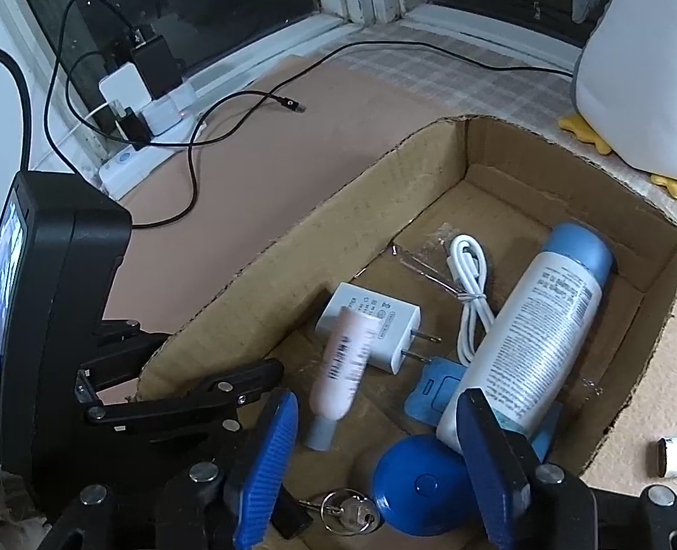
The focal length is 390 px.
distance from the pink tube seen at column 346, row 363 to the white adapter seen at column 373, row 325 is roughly 0.9 in
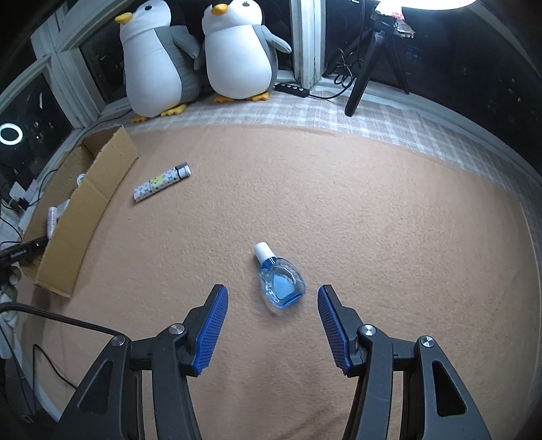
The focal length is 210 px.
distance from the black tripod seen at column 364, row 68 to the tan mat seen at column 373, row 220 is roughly 9.6 in
